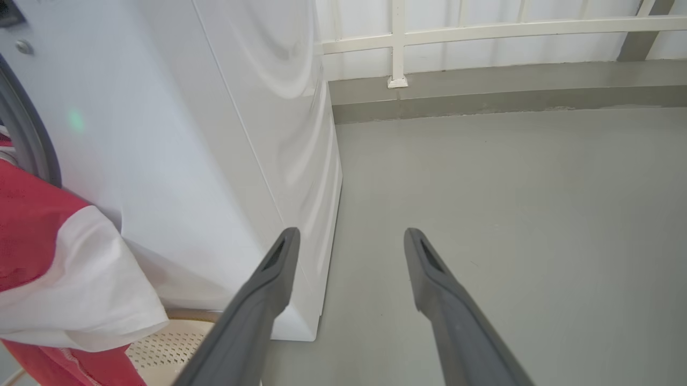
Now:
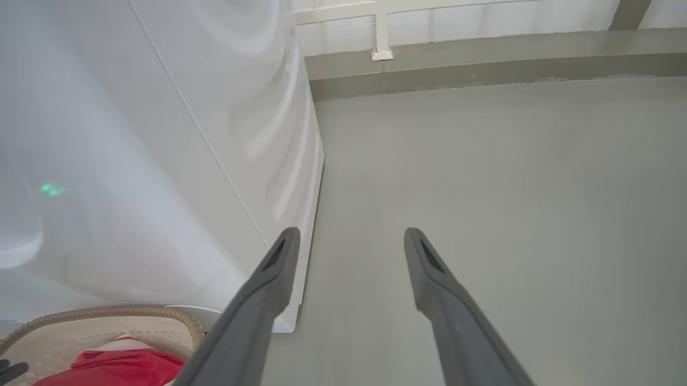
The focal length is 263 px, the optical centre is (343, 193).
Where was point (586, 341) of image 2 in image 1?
[590, 359]
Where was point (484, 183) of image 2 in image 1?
[494, 207]
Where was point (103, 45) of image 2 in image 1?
[208, 105]
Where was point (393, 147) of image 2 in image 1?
[407, 170]
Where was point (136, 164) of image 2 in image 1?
[219, 190]
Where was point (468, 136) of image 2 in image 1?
[479, 161]
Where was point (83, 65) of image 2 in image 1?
[197, 120]
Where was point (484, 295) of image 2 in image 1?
[493, 313]
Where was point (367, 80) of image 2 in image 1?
[383, 106]
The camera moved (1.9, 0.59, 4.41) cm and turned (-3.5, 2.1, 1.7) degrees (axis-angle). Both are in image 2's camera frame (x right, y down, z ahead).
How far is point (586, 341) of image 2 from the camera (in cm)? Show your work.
Match in image 1: (590, 359)
Lens distortion: too large to triangulate
Depth by eye ≈ 34.1 cm
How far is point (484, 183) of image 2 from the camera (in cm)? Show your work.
Match in image 1: (494, 207)
Lens distortion: small
With the camera's turn undone = (494, 207) rotated by (3.5, -2.1, -1.7) degrees = (481, 187)
Shift in y = 187 - 183 = 4 px, too small to triangulate
Depth by eye ≈ 56.3 cm
